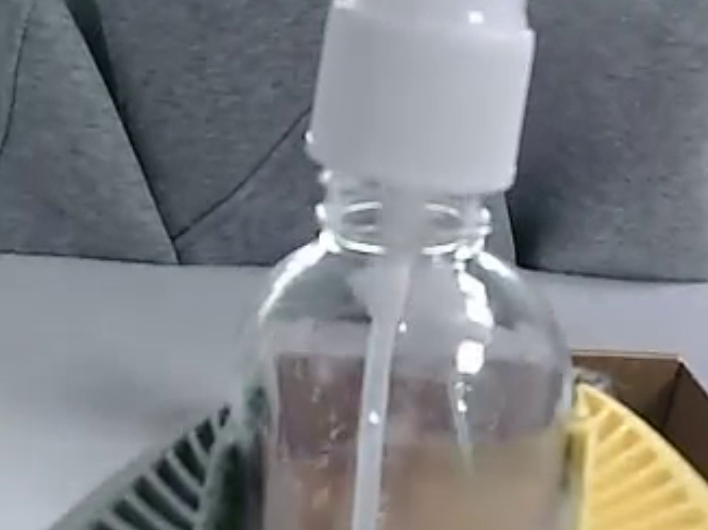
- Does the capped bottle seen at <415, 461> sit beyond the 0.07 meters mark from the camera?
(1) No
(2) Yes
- (2)
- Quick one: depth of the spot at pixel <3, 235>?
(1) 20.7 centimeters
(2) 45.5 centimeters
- (2)
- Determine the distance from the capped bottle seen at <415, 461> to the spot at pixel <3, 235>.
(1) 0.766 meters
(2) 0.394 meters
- (2)
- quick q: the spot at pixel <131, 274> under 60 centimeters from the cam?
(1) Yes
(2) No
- (1)
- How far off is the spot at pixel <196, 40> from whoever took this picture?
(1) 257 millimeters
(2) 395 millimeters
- (2)
